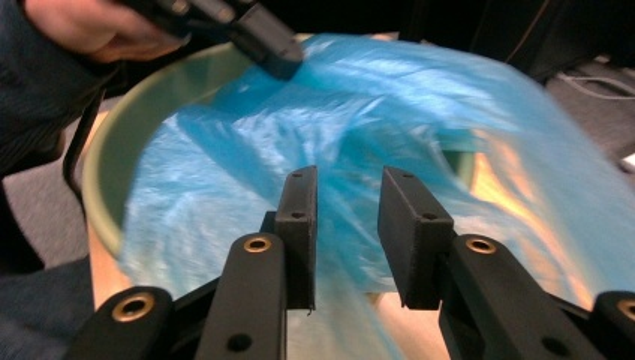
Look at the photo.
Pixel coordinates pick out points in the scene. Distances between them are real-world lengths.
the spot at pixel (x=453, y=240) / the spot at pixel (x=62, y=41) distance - 10.5 inches
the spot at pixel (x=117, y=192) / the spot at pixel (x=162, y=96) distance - 3.3 inches
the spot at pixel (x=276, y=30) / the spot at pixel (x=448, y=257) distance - 6.3 inches
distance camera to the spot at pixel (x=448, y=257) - 2.9 inches
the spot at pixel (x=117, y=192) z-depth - 7.2 inches
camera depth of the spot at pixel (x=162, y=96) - 9.2 inches
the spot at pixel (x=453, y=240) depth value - 3.0 inches
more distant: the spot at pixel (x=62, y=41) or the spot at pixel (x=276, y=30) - the spot at pixel (x=62, y=41)
